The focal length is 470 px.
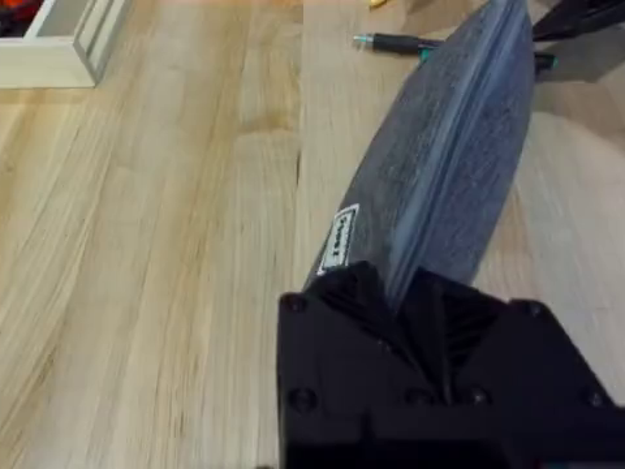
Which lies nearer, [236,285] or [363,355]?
[363,355]

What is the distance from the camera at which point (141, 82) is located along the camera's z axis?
0.37 metres

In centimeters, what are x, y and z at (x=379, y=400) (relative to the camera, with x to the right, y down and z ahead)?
(1.4, 3.6, 10.5)

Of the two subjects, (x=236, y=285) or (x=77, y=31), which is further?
(x=77, y=31)

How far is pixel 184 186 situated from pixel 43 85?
169 millimetres

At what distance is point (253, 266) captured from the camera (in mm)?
285

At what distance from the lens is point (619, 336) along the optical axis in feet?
0.84

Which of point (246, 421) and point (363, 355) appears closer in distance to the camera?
point (363, 355)

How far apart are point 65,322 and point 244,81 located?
21.8 centimetres

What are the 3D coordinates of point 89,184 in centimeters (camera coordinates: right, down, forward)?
(-15.7, -3.5, 32.2)

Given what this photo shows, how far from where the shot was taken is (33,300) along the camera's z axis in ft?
0.91

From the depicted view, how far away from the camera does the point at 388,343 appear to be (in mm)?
126

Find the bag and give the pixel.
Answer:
(448, 143)

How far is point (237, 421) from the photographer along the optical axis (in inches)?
9.45

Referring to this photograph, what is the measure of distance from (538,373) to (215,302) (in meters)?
0.19

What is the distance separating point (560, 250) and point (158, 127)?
27.8 cm

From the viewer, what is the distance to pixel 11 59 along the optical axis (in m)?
0.35

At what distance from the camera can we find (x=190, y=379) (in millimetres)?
251
